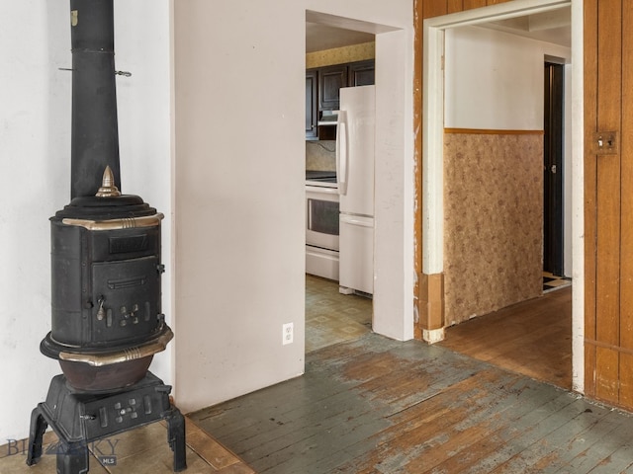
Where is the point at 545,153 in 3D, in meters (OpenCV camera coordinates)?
(2.19, -0.80, 5.79)

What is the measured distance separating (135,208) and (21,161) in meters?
0.64

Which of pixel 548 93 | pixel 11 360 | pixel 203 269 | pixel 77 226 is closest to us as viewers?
pixel 77 226

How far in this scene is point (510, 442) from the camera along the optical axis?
2641 mm

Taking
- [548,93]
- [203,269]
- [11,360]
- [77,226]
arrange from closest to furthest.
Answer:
[77,226] → [11,360] → [203,269] → [548,93]

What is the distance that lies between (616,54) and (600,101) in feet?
0.72

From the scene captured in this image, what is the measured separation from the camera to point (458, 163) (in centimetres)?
424

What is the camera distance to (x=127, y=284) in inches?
81.9

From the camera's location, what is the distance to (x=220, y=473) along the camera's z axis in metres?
2.20

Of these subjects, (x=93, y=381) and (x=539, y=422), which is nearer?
(x=93, y=381)

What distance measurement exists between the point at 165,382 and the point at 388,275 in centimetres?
175

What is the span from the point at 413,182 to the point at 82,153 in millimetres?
2287

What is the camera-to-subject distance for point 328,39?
591 centimetres

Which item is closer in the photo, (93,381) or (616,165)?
(93,381)

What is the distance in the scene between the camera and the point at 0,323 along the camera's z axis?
2393 millimetres

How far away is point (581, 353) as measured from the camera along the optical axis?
3.12 metres

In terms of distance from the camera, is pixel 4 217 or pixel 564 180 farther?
pixel 564 180

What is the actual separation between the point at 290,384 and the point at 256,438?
61 centimetres

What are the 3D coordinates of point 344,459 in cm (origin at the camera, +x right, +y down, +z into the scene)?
(12, 92, 250)

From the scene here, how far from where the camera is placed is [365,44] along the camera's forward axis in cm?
623

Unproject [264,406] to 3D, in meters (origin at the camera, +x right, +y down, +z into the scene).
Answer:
(-0.26, 0.85, 3.02)

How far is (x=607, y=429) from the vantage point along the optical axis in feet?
9.09

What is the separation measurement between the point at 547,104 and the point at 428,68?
249cm
